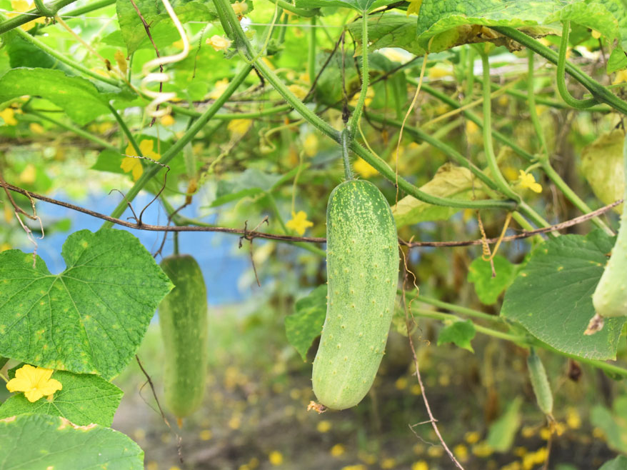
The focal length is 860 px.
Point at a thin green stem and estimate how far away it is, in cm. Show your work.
Location: (179, 143)
Edge pixels: (101, 226), (251, 66)
Size in pixels = sqrt((251 - 101)^2 + (226 - 66)^2) = 219 px
Physical size ≈ 18.0 cm
Distance from the camera = focal length * physical size / size in pixels = 860 * 18.0 / 219 = 70.7 cm
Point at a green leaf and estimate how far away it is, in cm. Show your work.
Location: (564, 296)
Edge pixels: (556, 237), (573, 353)
Size in pixels = sqrt((573 - 556)^2 + (353 - 237)^2) = 117 px
Physical size ≈ 9.3 cm
Distance from the camera = focal length * physical size / size in pixels = 860 * 9.3 / 117 = 68.4 cm
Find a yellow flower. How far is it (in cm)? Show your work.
Location: (33, 382)
Edge pixels: (7, 382), (62, 386)
Size in pixels = sqrt((62 - 7)^2 + (386 - 382)^2) = 55 px
Physical size ≈ 3.9 cm
Distance from the camera = focal length * physical size / size in pixels = 860 * 3.9 / 55 = 61.0 cm
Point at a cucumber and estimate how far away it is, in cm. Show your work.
Location: (356, 293)
Edge pixels: (343, 408), (367, 182)
Size in pixels = sqrt((367 - 343)^2 + (408 - 182)^2) = 227 px
Physical size ≈ 14.8 cm
Distance from the camera = focal length * physical size / size in pixels = 860 * 14.8 / 227 = 56.1 cm
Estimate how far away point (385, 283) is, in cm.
56.2
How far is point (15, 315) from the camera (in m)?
0.612
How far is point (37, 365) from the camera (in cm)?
60.3
